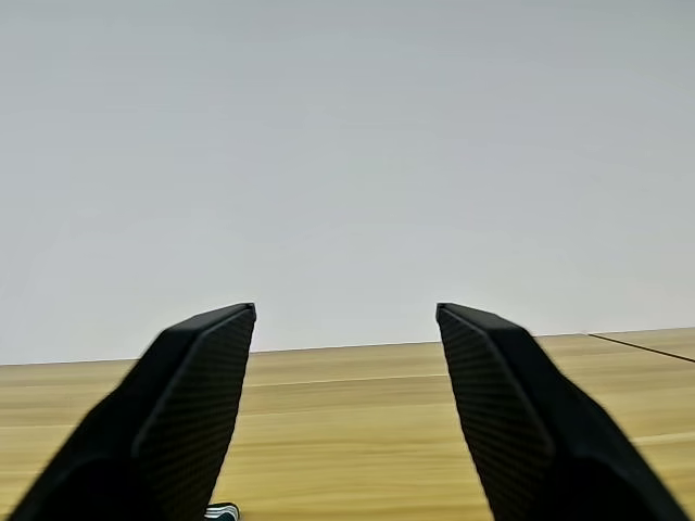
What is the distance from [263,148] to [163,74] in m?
0.222

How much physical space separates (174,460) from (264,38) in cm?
71.3

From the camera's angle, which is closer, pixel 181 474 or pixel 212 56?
pixel 181 474

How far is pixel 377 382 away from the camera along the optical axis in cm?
51.6

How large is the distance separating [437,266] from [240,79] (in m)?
0.510

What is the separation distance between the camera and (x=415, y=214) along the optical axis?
25.25 inches

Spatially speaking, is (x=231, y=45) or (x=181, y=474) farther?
(x=231, y=45)

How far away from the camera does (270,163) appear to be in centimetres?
62.9

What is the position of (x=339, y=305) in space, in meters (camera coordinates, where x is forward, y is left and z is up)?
(0.685, 0.019, -0.053)

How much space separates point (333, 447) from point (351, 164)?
484 millimetres

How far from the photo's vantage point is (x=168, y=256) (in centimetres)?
66.5

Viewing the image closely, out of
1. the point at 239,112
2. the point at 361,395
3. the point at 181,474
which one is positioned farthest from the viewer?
the point at 239,112

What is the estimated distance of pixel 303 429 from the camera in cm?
39.3

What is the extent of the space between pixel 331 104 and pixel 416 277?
0.365 meters

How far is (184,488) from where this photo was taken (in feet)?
0.211

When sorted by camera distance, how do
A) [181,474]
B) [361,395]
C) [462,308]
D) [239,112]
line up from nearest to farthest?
[181,474]
[462,308]
[361,395]
[239,112]

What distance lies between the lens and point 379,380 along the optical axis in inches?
20.75

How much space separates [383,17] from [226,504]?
72.5cm

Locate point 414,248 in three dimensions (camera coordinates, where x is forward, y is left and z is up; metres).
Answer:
(0.653, -0.131, 0.064)

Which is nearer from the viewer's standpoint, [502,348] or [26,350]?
[502,348]

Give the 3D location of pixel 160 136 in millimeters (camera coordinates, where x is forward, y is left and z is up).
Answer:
(625, 356, 273)

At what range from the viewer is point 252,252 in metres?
0.660

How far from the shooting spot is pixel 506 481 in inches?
2.59
